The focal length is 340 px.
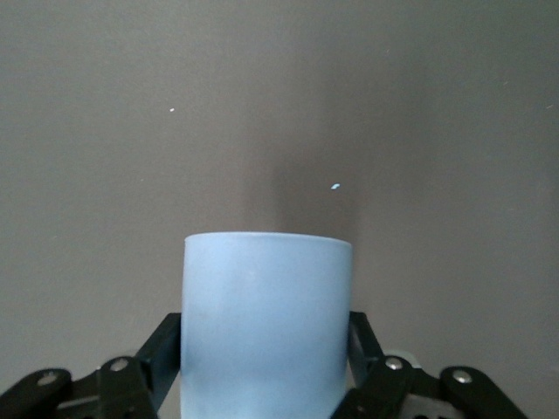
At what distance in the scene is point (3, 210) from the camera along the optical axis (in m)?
0.276

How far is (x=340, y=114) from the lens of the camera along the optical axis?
0.303m

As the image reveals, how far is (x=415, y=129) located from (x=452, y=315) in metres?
0.173

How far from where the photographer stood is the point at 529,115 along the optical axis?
318 millimetres

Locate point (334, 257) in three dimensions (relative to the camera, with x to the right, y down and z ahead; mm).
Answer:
(19, 17, 121)

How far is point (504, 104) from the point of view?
0.316m

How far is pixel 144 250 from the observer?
0.934 feet

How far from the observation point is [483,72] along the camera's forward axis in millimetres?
316

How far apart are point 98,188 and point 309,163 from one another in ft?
0.595

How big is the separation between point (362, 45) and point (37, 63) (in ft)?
0.928

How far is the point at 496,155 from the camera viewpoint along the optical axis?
31.4 centimetres

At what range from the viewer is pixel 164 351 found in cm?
12.9

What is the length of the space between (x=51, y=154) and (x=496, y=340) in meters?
0.425

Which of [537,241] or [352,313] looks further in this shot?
[537,241]

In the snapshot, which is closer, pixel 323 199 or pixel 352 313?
pixel 352 313

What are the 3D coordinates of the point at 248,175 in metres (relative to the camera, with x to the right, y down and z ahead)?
(-0.029, -0.031, 0.294)

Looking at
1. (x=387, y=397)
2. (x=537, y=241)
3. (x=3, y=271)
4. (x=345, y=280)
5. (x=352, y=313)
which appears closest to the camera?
(x=387, y=397)

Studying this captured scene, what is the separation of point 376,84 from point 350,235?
14.0cm

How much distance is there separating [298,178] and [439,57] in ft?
0.579

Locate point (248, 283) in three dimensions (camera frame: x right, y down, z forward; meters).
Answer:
(-0.011, 0.024, 0.112)

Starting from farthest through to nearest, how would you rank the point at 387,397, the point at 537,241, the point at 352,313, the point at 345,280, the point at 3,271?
the point at 537,241 → the point at 3,271 → the point at 352,313 → the point at 345,280 → the point at 387,397

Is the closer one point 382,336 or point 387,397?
point 387,397

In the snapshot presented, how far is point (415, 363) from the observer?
0.283 metres
